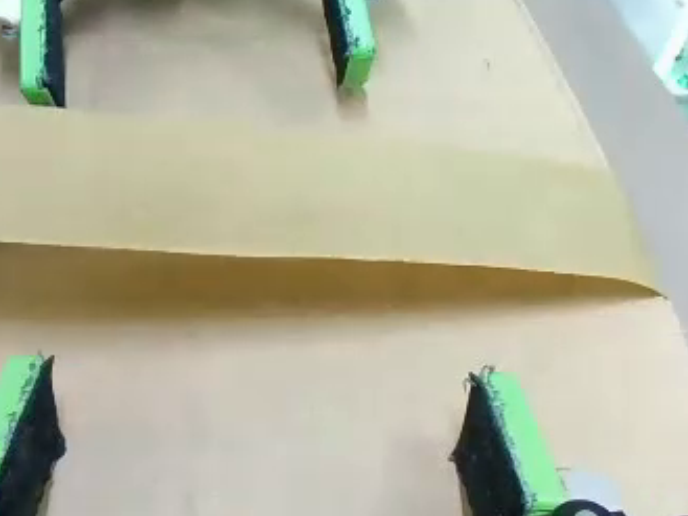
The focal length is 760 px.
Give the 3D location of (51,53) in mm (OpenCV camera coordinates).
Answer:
(-82, -58, 198)

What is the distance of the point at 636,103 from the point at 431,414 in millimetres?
323

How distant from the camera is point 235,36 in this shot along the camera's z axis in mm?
241

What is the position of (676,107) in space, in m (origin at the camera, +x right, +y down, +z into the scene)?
(0.203, -0.085, 0.422)

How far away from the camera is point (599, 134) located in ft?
1.30

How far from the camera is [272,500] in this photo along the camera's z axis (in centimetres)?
14.7

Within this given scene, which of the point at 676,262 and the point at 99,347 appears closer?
the point at 99,347

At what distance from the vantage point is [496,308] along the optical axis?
0.18 metres

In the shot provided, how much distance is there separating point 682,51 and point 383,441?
1.933 feet

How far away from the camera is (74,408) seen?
0.15 metres

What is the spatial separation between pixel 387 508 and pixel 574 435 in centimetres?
4.7

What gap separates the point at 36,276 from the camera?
0.571ft

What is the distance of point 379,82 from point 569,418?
12.1 cm

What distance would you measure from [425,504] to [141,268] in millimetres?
87

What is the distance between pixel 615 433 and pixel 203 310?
3.95 inches

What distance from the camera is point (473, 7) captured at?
26.7cm

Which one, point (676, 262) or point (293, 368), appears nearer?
point (293, 368)

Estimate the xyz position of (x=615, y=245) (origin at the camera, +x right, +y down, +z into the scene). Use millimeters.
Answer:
(75, -2, 200)

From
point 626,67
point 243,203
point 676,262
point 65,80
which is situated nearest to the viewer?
point 243,203

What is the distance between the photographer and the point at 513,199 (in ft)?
0.67

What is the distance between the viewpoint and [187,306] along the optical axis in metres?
0.17

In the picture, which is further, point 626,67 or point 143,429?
point 626,67

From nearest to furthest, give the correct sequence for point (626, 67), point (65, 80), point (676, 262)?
point (65, 80) < point (676, 262) < point (626, 67)
